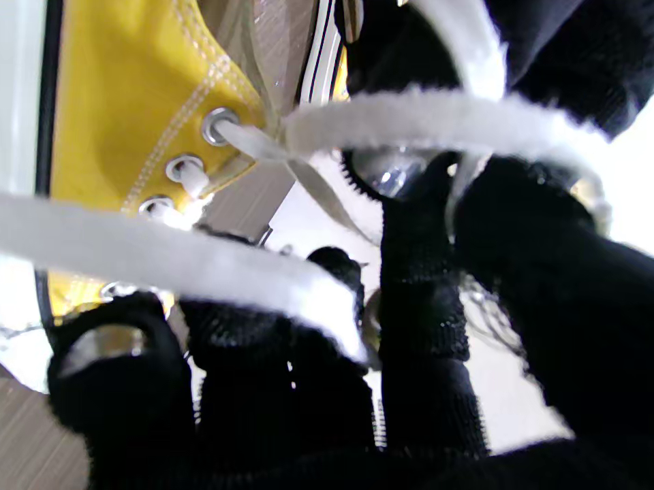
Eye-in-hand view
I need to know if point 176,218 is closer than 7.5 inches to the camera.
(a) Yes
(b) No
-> a
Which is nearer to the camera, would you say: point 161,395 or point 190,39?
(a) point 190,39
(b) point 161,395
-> b
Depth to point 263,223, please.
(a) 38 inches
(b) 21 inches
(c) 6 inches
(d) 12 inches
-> b
